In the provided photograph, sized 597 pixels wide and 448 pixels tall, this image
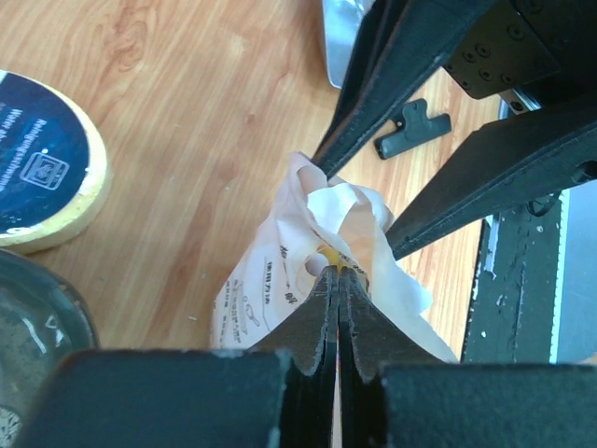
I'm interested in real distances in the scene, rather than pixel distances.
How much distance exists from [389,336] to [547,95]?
0.387ft

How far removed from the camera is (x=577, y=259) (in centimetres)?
45.7

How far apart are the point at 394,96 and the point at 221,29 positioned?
10.80 inches

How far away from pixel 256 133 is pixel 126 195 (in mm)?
111

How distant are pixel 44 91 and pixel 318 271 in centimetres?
21.1

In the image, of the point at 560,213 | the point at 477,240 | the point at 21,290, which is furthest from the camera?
the point at 560,213

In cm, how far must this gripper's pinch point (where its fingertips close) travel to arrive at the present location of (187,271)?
17.7

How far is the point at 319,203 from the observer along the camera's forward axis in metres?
0.133

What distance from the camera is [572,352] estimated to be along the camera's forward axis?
1.382 feet

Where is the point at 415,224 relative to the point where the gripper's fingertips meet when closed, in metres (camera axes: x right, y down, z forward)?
(0.030, -0.019, 0.003)

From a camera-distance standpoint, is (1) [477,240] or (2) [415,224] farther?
(1) [477,240]

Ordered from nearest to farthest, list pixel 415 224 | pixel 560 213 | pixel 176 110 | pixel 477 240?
pixel 415 224, pixel 176 110, pixel 477 240, pixel 560 213

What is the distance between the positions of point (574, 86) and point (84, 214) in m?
0.258

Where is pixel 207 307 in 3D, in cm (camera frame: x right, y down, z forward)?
(-6.5, 6.0, 29.8)

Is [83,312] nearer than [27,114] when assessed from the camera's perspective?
Yes

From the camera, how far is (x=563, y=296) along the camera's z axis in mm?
434

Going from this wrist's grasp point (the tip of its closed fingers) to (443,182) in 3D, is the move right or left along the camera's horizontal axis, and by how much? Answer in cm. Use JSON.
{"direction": "right", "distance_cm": 4.4}

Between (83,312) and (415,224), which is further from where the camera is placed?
(83,312)

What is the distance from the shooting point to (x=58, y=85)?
0.293 meters

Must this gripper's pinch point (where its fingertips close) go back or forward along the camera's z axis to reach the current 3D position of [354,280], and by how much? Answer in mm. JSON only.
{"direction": "back", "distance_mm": 22}

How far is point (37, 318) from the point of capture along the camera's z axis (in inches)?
7.66

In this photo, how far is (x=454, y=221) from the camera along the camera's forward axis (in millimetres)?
140

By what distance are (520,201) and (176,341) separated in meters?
0.240

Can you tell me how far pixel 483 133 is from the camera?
15.9cm

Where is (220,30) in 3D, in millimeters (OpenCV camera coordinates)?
(-64, -162, 346)

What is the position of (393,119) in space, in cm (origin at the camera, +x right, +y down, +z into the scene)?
(9.4, -10.4, 39.2)

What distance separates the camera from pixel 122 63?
312mm
